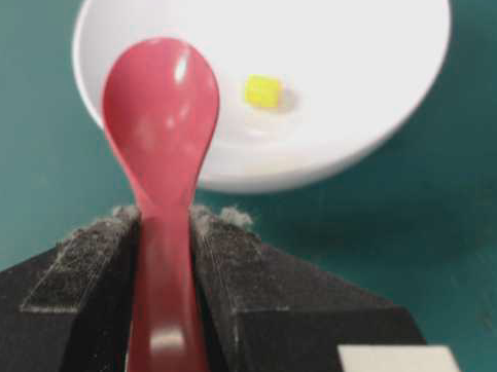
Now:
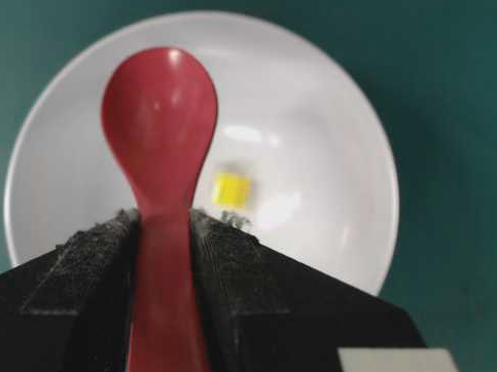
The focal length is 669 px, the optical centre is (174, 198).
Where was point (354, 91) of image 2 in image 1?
out of view
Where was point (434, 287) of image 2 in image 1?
[492, 153]
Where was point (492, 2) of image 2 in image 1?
out of view
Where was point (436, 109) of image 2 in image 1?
[469, 15]
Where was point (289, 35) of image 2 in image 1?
out of view
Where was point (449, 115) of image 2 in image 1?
[481, 18]
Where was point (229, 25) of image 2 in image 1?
out of view
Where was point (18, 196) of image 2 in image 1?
[86, 35]
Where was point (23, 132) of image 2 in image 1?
out of view
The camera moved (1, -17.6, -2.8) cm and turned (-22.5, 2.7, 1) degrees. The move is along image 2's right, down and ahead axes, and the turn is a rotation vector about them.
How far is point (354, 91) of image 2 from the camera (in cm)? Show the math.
Match in image 1: out of view, so can't triangulate
Estimated depth ≈ 24.9 cm
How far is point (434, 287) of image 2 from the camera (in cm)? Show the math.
Match in image 1: (492, 153)
Lens distortion: small
Without the rotation = (492, 153) rotated by (22.5, -2.7, -1) degrees = (484, -135)
Disparity in y = -135 - 287 = -422 px
Pixels from centre = -135 - 198 = -333 px
Depth = (focal length · move down - pixels from centre · move ahead) / disparity = (669 · (-17.6) - (-333) · (-2.8)) / (-422) = (-11774.4 - 932.4) / (-422) = -12706.8 / (-422) = 30.1 cm
